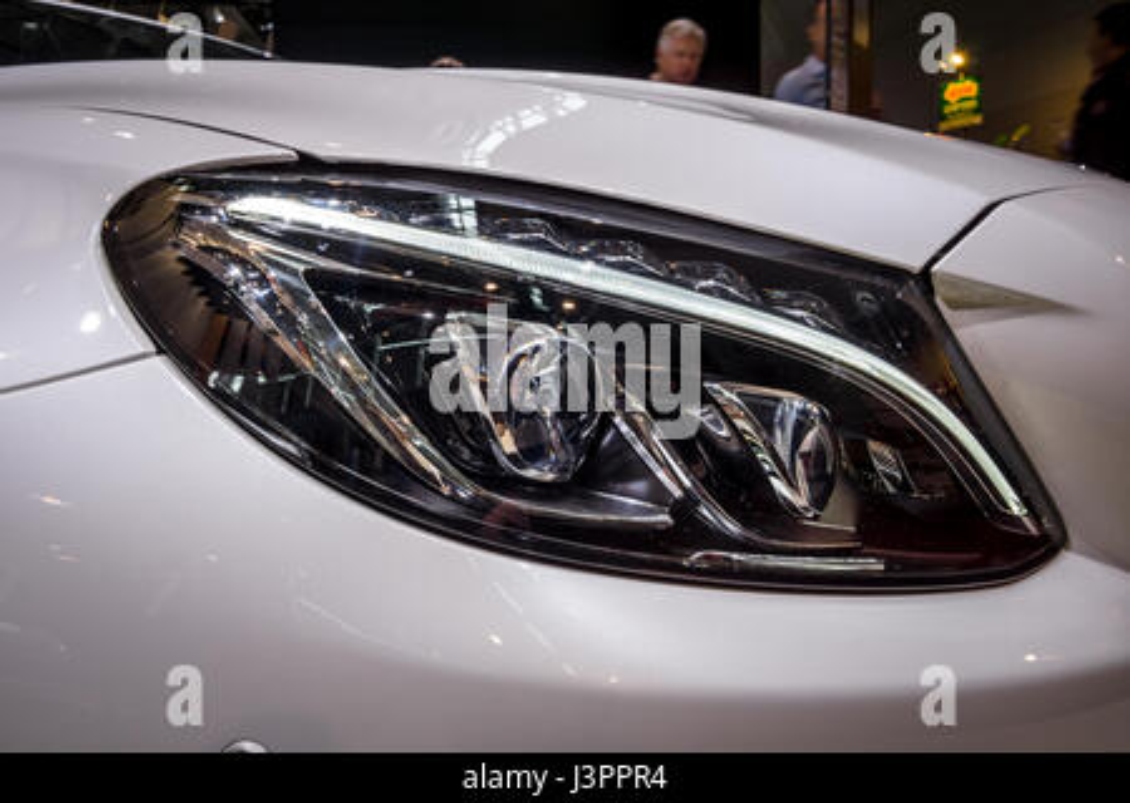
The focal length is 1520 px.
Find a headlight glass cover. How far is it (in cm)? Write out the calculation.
Pixel: (588, 375)
Edge pixels: (106, 247), (1048, 503)
Apparent size = √((1048 - 106)² + (503 - 247)²) = 976 px
Actual size ≈ 62.4 cm
Distance = focal length × actual size / apparent size = 1520 × 62.4 / 976 = 97.2 cm
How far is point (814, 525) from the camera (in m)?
0.959
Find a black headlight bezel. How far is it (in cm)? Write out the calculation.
Pixel: (661, 229)
Edge pixels: (104, 237), (1038, 478)
Apparent size = √((1038 - 104)² + (478 - 237)²) = 965 px
Actual size ≈ 64.4 cm
Distance = focal length × actual size / apparent size = 1520 × 64.4 / 965 = 101.4 cm
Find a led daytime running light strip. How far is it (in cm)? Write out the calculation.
Pixel: (631, 294)
Edge pixels: (224, 204), (1015, 490)
Apparent size = √((1015 - 224)² + (490 - 204)²) = 841 px
Actual size ≈ 54.2 cm
Distance = focal length × actual size / apparent size = 1520 × 54.2 / 841 = 98.0 cm
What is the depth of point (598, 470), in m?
0.963
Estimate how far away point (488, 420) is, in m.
0.963
